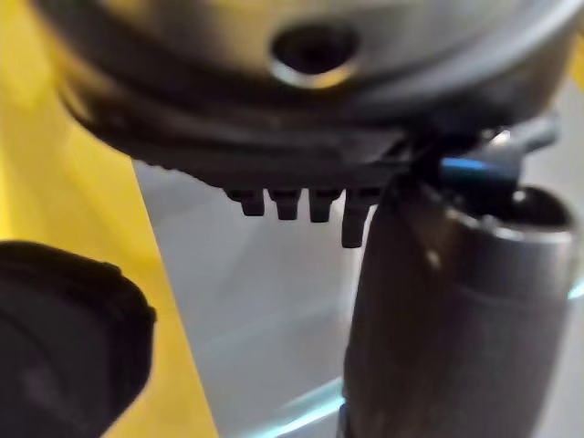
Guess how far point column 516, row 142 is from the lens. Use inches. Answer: 1.7 inches
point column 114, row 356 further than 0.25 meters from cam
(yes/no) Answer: No
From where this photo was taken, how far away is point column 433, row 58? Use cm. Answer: 4.0 centimeters
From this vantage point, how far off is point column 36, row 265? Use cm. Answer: 11.0 centimeters
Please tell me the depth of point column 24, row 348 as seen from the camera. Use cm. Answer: 10.7 centimeters
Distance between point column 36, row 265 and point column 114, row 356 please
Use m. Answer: 0.050 meters
